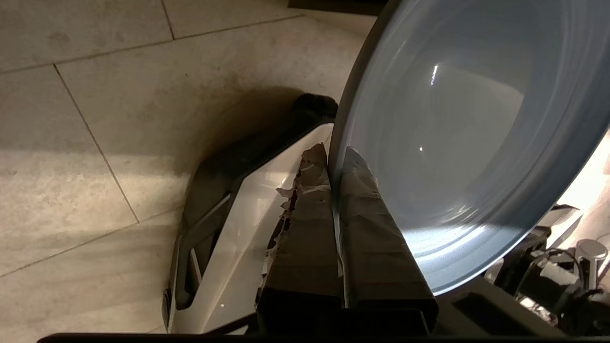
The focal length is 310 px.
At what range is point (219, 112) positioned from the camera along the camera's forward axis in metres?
0.62

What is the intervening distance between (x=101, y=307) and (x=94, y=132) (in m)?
0.41

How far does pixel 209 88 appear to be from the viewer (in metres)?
0.60

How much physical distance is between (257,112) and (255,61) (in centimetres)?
10.6

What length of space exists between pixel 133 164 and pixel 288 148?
1.067ft

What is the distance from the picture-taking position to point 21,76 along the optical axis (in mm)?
451

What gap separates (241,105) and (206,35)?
0.15m

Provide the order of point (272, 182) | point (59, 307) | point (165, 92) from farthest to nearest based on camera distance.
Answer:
point (59, 307), point (165, 92), point (272, 182)

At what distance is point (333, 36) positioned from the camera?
2.238ft

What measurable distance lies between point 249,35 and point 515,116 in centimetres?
51.1

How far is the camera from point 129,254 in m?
0.66

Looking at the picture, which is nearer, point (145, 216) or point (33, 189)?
point (33, 189)

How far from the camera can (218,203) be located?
47.8 cm

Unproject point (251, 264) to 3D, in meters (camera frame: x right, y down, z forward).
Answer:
(-0.090, 0.150, 0.524)

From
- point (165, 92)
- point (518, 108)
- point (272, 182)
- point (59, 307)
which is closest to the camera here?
point (518, 108)

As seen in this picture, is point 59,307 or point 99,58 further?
point 59,307

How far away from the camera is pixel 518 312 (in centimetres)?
39.1

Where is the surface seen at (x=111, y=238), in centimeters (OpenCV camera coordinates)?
(-39.5, 12.8, 62.8)

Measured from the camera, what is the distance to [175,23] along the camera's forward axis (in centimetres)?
51.8

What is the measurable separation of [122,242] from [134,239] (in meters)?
0.02

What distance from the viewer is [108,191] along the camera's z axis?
0.58 meters

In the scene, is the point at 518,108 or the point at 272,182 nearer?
the point at 518,108

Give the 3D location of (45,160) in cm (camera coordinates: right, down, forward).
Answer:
(-43.1, -2.6, 51.1)
